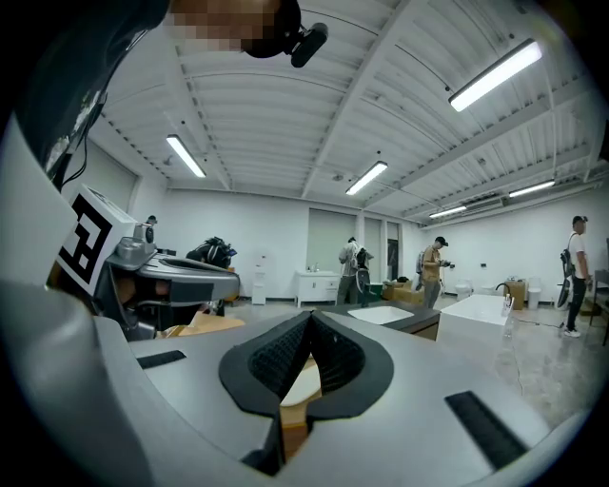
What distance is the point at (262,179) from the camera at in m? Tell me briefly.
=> The camera is 3.12 m from the point at (262,179).
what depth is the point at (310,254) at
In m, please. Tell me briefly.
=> 3.78 m from the camera.
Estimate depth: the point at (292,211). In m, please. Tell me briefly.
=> Maybe 3.72 m.
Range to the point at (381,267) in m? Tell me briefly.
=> I'd estimate 4.36 m.
